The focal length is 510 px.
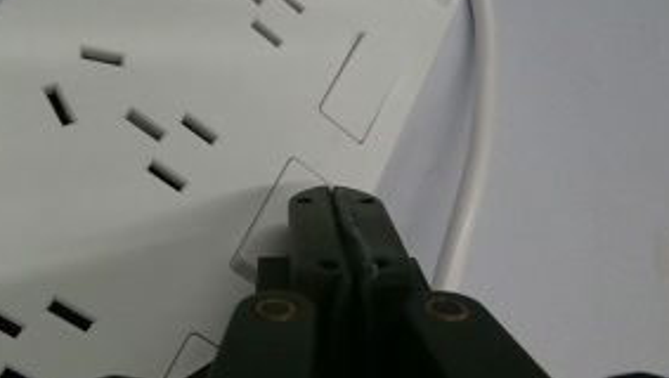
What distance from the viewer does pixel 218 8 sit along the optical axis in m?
0.118

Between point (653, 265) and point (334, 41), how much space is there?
0.177m

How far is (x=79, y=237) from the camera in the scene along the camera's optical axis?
3.50 inches

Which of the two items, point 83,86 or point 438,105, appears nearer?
point 83,86

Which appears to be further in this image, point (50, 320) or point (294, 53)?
point (294, 53)

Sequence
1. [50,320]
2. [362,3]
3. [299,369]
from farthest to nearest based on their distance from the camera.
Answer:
[362,3]
[50,320]
[299,369]

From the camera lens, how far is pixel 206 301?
9.7cm

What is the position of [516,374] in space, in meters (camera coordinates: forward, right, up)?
(0.062, 0.022, -0.022)

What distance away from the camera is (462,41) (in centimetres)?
19.9

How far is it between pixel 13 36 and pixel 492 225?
0.150 m

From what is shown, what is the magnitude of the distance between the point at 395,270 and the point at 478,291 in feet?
0.326

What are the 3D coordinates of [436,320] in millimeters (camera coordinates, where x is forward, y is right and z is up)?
(72, 14, -18)

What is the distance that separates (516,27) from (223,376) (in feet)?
0.668

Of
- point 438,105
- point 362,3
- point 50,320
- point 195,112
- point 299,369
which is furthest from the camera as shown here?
point 438,105

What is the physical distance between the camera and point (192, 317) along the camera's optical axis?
0.095 m

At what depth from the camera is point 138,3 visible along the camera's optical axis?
0.108 meters

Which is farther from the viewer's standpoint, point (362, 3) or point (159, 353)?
point (362, 3)

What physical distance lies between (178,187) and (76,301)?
1.14 inches

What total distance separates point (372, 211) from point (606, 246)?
0.155 meters

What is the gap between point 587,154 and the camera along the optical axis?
0.727 feet

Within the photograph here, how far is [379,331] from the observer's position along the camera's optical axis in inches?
3.08

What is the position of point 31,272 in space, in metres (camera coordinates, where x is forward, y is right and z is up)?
(0.083, -0.052, -0.014)

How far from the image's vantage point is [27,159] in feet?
0.289
